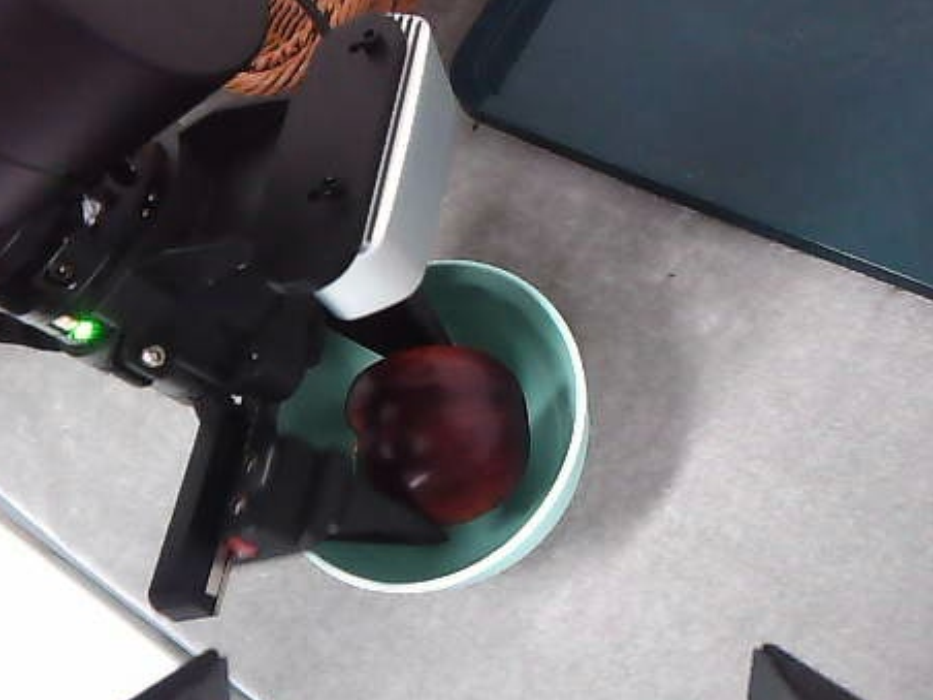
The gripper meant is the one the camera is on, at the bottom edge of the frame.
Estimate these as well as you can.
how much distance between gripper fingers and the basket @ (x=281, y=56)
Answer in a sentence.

The basket is located 0.327 m from the end effector's fingertips.

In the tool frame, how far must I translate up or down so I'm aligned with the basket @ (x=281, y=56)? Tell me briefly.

It's 0.086 m up in the gripper's frame.

